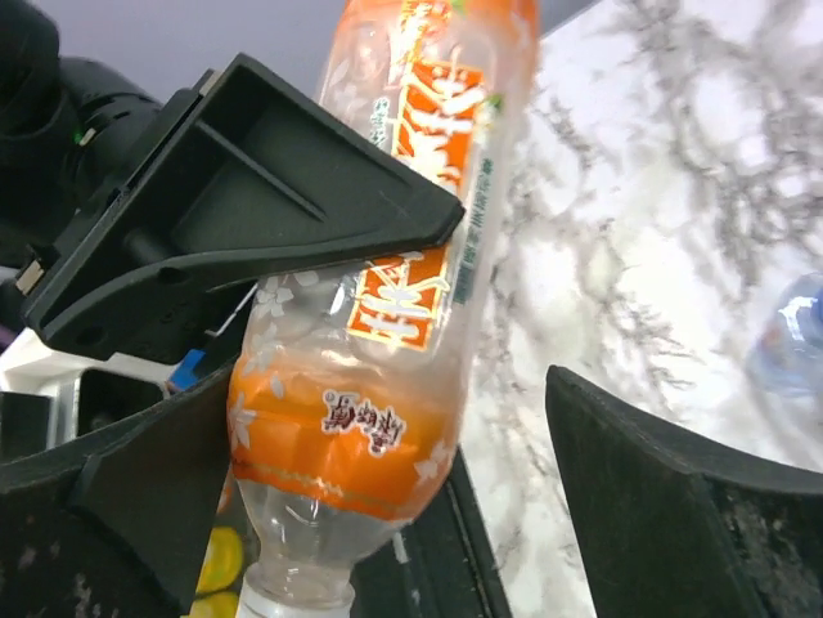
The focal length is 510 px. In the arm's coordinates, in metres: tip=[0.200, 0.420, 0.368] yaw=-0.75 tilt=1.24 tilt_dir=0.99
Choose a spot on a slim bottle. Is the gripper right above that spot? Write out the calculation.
Slim bottle: pixel (350, 380)
Where the gripper would land: (589, 448)
Offset right in the picture: about 0.002 m
Offset up in the picture: about -0.005 m, ignoring height (the point only appears above the landing spot because of the viewpoint)
Picture right, in the arm's axes = (cos(yaw), sin(yaw)) = (cos(-0.75), sin(-0.75)) = (0.732, -0.682)
Picture up, in the arm's axes = (-sin(yaw), cos(yaw)) = (0.682, 0.732)
Move = offset right * picture right + offset up * picture up = 0.002 * (0.732, -0.682) + (-0.005) * (0.682, 0.732) = (-0.002, -0.005) m
Target = tip + move = (0.200, 0.420) + (-0.002, -0.005) = (0.198, 0.415) m
Distance to move = sqrt((-0.002)^2 + (-0.005)^2) = 0.005 m
Lined up (within 0.02 m)? 0.005 < 0.02, so yes
